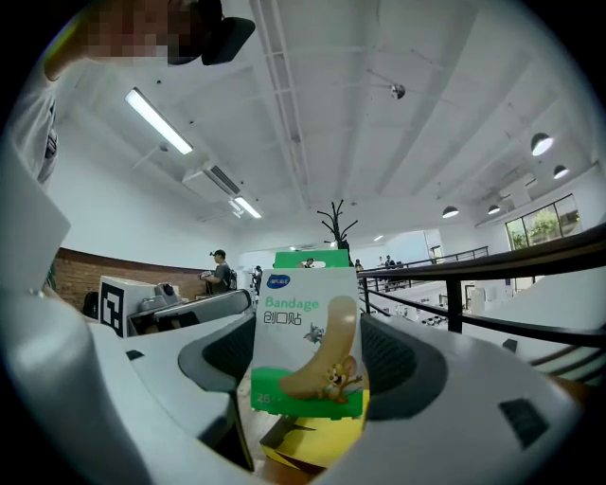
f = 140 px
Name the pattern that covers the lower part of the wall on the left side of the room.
Brick
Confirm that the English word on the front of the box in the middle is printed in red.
Green
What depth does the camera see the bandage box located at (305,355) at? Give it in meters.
0.08
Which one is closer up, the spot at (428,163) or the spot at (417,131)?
spot at (417,131)
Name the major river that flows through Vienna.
The Danube flows through Vienna.
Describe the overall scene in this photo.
A wide fisheye view shows a bright indoor space with a white ceiling, long lights and a dark railing on the right. A white and green bandage box with cartoon characters stands in the centre, in front of the gripper. A person in a cap stands in the background on the left, and a window on the right shows greenery outside.
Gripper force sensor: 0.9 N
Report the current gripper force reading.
It is 0.9 N.
